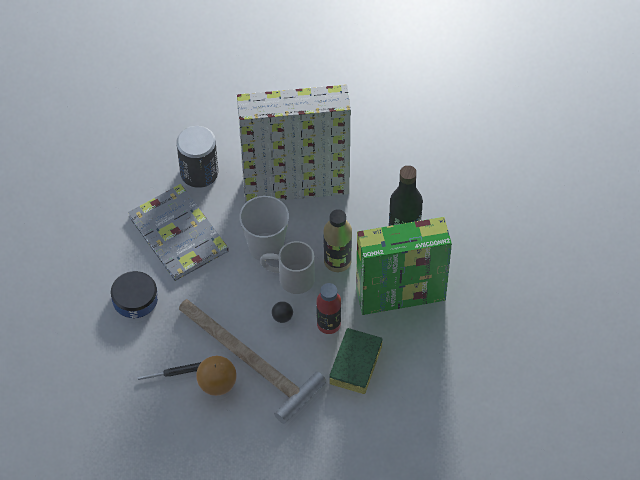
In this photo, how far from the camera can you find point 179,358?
10.883ft

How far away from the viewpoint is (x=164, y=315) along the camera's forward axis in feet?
11.038

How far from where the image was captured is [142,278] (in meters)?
3.366

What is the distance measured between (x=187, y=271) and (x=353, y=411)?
1.380 feet

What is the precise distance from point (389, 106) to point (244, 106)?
43.5cm

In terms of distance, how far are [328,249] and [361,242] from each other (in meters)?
0.157

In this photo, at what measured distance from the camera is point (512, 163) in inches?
139.31

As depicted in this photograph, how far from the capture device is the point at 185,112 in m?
3.606

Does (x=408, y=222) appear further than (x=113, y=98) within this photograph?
No

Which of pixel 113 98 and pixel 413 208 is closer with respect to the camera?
pixel 413 208

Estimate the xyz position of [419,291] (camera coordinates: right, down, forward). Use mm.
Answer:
(181, 94, 3329)

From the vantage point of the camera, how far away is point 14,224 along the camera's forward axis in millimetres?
3470

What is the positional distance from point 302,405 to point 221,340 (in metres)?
0.196

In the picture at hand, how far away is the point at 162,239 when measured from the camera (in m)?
3.433

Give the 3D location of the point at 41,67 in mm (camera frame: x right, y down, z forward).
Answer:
(-559, -346, 3666)

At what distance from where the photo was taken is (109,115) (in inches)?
141.86

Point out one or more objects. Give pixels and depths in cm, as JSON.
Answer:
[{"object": "box", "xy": [295, 142], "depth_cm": 333.6}, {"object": "cup", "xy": [264, 225], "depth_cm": 343.5}]
